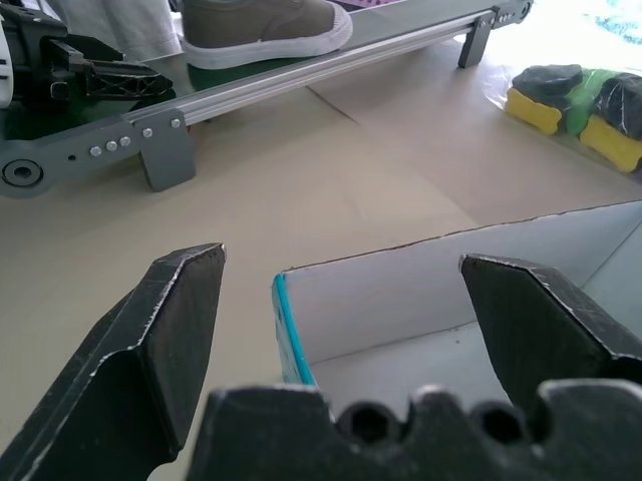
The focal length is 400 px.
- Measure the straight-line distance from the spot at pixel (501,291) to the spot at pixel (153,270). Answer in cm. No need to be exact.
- 7 cm
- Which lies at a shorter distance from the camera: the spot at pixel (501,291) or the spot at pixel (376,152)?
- the spot at pixel (501,291)
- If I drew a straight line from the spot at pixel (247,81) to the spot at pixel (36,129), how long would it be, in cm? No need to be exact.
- 17 cm
